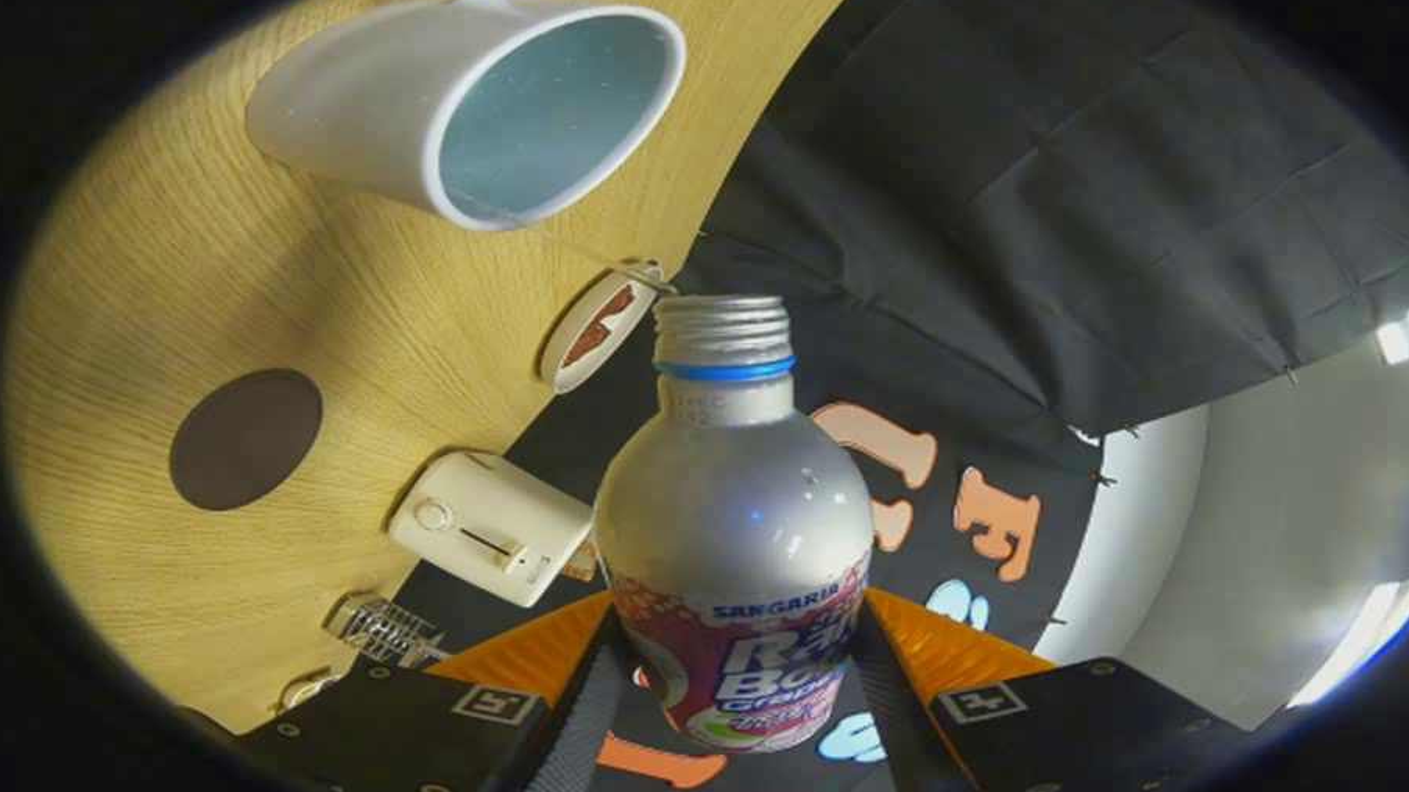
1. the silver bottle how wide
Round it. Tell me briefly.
Probably around 6 cm.
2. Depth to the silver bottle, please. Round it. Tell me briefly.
Approximately 9 cm.
